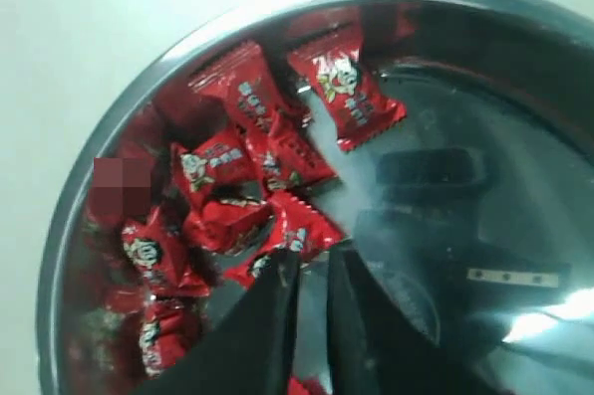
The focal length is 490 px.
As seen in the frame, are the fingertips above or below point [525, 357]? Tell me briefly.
In the frame, the fingertips are above point [525, 357].
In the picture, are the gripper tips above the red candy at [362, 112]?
No.
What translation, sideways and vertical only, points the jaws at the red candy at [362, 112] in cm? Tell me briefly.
1.7 cm right and 2.4 cm up, then it's aligned.
